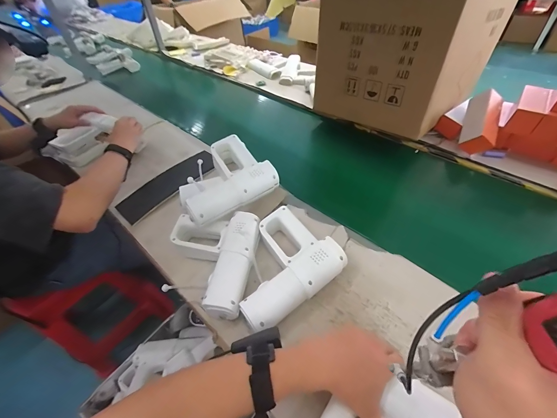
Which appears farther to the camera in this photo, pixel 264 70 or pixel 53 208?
pixel 264 70

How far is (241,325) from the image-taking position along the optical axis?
1.543 feet

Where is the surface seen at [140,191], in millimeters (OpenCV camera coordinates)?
(-388, -49, 726)

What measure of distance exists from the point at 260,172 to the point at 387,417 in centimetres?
47.3

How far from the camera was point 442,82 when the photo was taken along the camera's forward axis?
0.643 meters

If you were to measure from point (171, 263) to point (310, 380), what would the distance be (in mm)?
416

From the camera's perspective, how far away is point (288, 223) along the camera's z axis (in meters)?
0.561

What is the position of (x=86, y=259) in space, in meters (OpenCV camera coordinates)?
(-0.561, 0.147, 0.756)

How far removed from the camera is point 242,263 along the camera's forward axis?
49.4cm

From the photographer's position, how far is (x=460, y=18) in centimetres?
55.2

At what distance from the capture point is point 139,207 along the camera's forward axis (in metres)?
0.733

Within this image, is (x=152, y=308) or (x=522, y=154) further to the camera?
(x=152, y=308)

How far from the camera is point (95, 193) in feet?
1.859

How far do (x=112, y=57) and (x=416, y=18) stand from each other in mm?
1843

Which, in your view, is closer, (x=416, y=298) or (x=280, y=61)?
(x=416, y=298)

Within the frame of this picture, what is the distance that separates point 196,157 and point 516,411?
0.783 metres

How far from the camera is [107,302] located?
1.261m

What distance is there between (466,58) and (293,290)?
2.493 feet

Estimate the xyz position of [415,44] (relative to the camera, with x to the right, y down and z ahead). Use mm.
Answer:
(328, -393, 618)

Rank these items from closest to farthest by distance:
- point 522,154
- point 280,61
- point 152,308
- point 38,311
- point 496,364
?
point 496,364 → point 522,154 → point 38,311 → point 152,308 → point 280,61

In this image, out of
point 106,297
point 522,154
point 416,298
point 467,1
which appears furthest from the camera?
point 106,297

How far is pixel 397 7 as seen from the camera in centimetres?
60.1

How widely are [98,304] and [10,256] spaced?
77.2 centimetres
